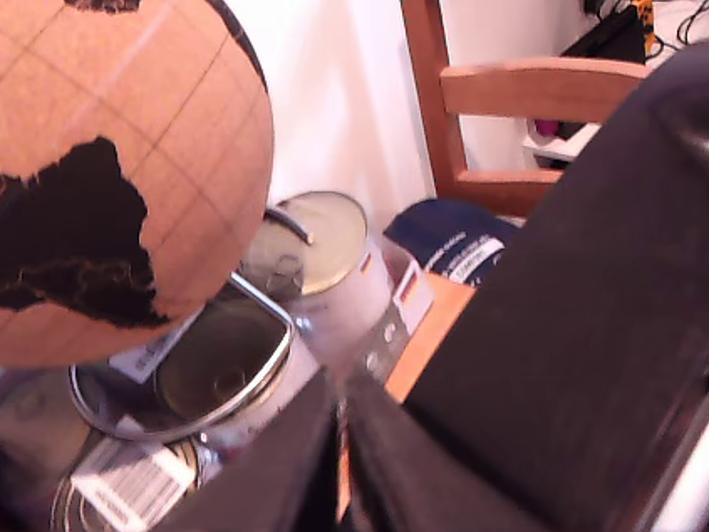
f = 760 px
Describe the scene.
A cork-coloured globe with black landmasses fills the upper left, with several cans and a wire-framed container below it. A wooden chair stands by a white wall, and a large dark object takes up the right side. Dark gripper fingers reach in from the bottom.
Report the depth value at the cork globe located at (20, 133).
About 29.3 cm
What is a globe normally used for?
It is used to show the lands and seas of the Earth.
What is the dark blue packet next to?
It is next to the wooden chair's frame, by the white wall.
